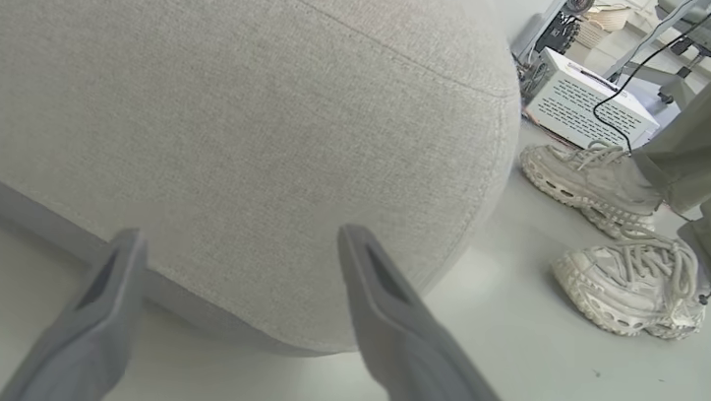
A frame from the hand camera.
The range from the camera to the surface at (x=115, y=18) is 25.7 centimetres.
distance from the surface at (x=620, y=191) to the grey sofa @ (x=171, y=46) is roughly 107.4 centimetres
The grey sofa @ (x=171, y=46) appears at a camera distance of 26.2 centimetres.
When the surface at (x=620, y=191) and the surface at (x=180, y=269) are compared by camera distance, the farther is the surface at (x=620, y=191).
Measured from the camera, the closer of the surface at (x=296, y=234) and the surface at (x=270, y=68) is the surface at (x=270, y=68).
